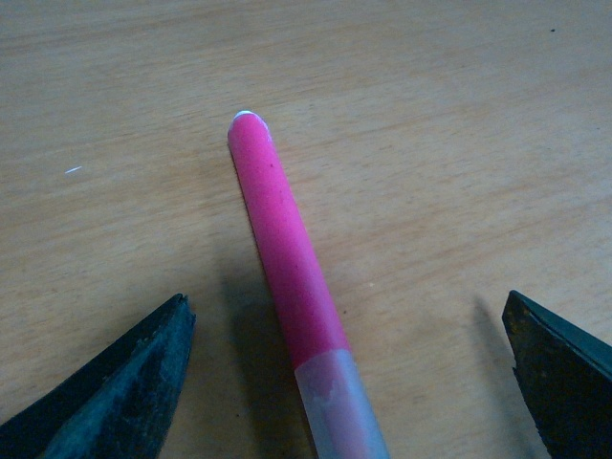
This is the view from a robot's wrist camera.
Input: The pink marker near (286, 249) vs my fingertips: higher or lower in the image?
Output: In the image, the pink marker near (286, 249) appears higher than the fingertips.
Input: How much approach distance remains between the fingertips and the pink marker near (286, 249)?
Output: That'd be 1.7 centimeters.
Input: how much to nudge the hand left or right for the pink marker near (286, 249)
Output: It's 1.5 centimeters left.
